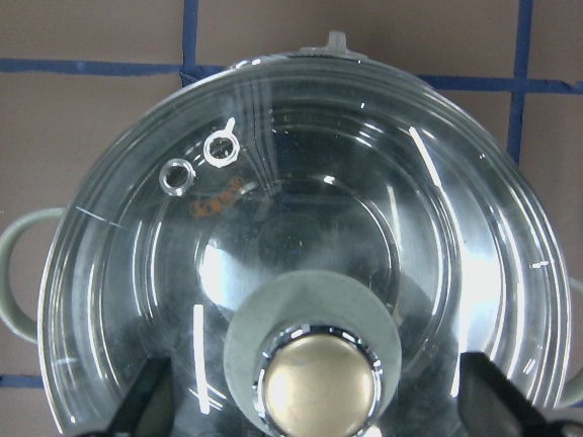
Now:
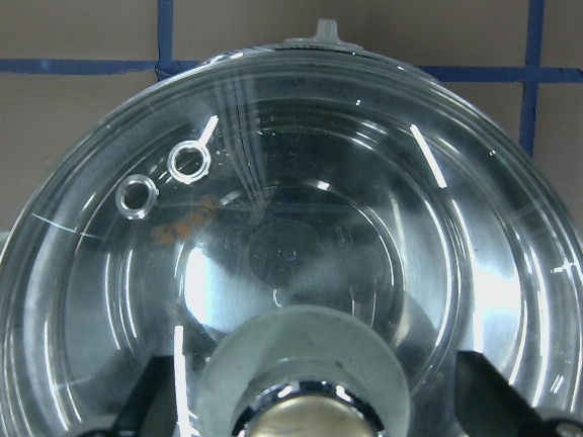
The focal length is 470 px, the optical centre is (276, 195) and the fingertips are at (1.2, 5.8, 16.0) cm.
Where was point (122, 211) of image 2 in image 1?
[164, 189]
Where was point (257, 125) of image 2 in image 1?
[272, 124]
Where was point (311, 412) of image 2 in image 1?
[321, 347]
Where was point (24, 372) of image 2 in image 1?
[71, 331]
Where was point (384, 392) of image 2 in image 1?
[380, 344]
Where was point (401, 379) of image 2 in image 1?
[394, 334]
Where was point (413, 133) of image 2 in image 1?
[411, 133]
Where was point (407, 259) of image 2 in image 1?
[403, 248]
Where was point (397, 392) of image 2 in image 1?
[391, 344]
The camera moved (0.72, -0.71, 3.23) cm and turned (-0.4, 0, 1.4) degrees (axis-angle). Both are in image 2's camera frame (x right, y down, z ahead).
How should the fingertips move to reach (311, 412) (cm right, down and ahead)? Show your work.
Same point in image 1: (321, 347)
Lens distortion: small
With the camera's turn undone = (321, 347) rotated by (0.4, 0, -1.4) degrees = (325, 342)
Disparity in y = 342 − 412 = -70 px
Pixels from centre = 342 − 195 = 147 px
Depth = (focal length × move down − pixels from centre × move ahead) ÷ disparity = (470 × (-0.71) − 147 × 3.23) ÷ (-70) = (-333.7 − 474.81) ÷ (-70) = -808.51 ÷ (-70) = 11.6 cm
Right of the camera = (x − centre x) × depth ÷ focal length = (311 − 276) × 11.6 ÷ 470 = 0.9 cm
Down from the camera = (y − centre y) × depth ÷ focal length = (412 − 195) × 11.6 ÷ 470 = 5.4 cm
From the fingertips = (right, down, depth) − fingertips = (0.9, 5.4, 11.6) − (1.2, 5.8, 16.0) = (-0.3, -0.4, -4.4) cm
Would closing now pinch that exact spot? maybe
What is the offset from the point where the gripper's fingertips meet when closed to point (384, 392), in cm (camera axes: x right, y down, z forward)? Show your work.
Same point in image 1: (380, 344)
Lens distortion: small
With the camera's turn undone = (380, 344) rotated by (0.4, 0, -1.4) degrees = (383, 338)
Disparity in y = 338 − 392 = -54 px
Pixels from centre = 338 − 195 = 143 px
Depth = (focal length × move down − pixels from centre × move ahead) ÷ disparity = (470 × (-0.71) − 143 × 3.23) ÷ (-54) = (-333.7 − 461.89) ÷ (-54) = -795.59 ÷ (-54) = 14.7 cm
Right of the camera = (x − centre x) × depth ÷ focal length = (384 − 276) × 14.7 ÷ 470 = 3.4 cm
Down from the camera = (y − centre y) × depth ÷ focal length = (392 − 195) × 14.7 ÷ 470 = 6.2 cm
From the fingertips = (right, down, depth) − fingertips = (3.4, 6.2, 14.7) − (1.2, 5.8, 16.0) = (2.2, 0.4, -1.3) cm
Would closing now pinch that exact spot? maybe
